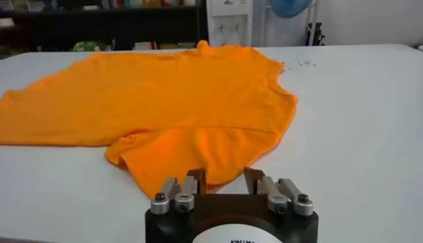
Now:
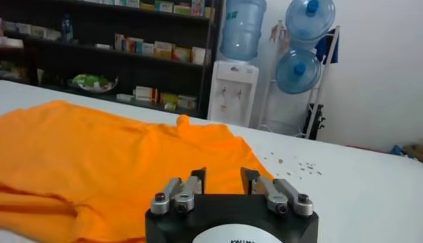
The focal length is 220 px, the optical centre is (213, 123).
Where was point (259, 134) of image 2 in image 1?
[262, 49]
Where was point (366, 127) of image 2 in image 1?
[367, 37]
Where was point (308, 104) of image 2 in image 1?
[307, 24]
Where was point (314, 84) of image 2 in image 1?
[310, 1]
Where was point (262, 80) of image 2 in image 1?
[257, 10]
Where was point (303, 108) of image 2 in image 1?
[302, 31]
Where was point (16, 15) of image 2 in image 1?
out of view
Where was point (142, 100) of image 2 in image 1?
hidden
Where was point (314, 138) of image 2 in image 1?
hidden
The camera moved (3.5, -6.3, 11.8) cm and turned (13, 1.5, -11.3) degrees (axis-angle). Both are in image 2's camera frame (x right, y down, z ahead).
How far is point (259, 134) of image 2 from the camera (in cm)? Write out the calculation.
Match in image 1: (262, 49)
Lens distortion: small
With the camera's turn undone = (262, 49) rotated by (-13, -1.5, 11.3) degrees = (262, 111)
Parallax in y = 111 - 134 = -23 px
Pixels from centre = 111 - 123 = -12 px
Depth = (focal length * move down - pixels from centre * move ahead) / parallax = (220 * (-6.3) - (-12) * 11.8) / (-23) = (-1386 - (-141.6)) / (-23) = -1244.4 / (-23) = 54.1 cm
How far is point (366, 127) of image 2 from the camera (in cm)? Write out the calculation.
Match in image 1: (367, 37)
Lens distortion: small
With the camera's turn undone = (367, 37) rotated by (-13, -1.5, 11.3) degrees = (360, 120)
Parallax in y = 120 - 127 = -7 px, too small to triangulate
Depth: about 172.2 cm
